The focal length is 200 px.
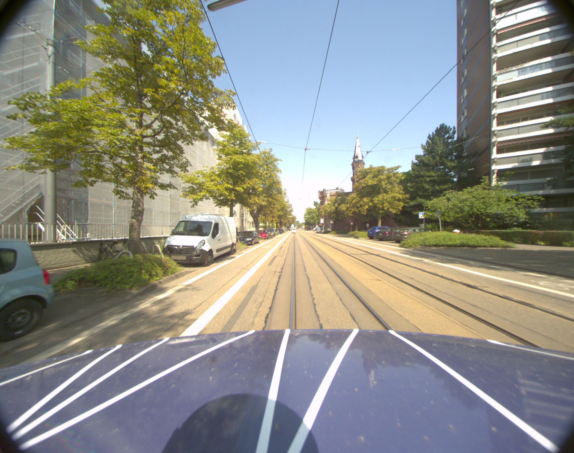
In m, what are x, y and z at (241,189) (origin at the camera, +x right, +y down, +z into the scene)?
(-3.45, -2.87, 14.78)

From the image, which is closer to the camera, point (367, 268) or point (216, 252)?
point (367, 268)

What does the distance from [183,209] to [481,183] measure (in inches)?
1407

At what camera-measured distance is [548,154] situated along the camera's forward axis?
1838 cm

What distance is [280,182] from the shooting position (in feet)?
82.9

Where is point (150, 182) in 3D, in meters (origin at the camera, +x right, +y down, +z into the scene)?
(-4.95, -1.67, 7.27)

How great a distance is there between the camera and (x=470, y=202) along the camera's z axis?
1903 cm

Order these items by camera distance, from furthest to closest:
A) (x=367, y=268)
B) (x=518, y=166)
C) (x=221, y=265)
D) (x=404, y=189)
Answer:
(x=404, y=189), (x=518, y=166), (x=221, y=265), (x=367, y=268)

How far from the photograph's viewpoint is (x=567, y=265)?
8.39 meters

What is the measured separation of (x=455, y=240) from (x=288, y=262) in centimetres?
1195

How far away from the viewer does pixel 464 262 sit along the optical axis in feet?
33.0

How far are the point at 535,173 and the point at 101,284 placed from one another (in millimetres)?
33663

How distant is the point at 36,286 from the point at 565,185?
3280 centimetres

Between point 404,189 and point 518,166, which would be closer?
point 518,166

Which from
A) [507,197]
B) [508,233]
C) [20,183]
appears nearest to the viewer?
[20,183]

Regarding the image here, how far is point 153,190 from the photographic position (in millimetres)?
6782

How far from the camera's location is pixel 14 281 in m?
3.15

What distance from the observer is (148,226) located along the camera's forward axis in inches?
890

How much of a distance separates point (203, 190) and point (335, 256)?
10384 millimetres

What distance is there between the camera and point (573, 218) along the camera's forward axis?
1614 centimetres

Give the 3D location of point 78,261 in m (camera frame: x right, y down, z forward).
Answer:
(-8.67, 1.35, 8.36)

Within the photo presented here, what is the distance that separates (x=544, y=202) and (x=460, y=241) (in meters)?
15.3

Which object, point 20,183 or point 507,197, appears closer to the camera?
point 20,183
